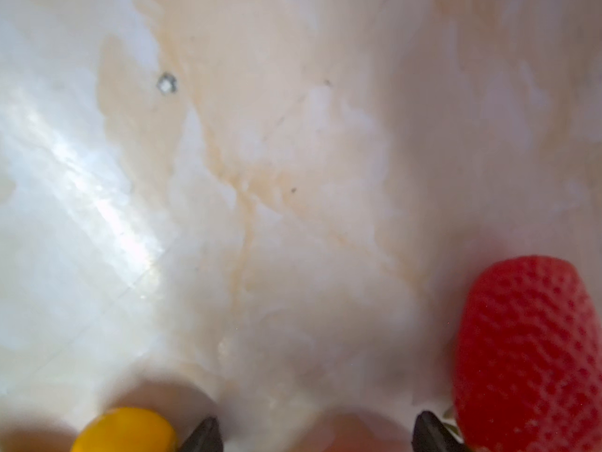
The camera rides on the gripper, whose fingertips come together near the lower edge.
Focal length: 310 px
The gripper is lined up with the strawberry seen at x=537, y=392 once it moves 5 cm right and 3 cm up.
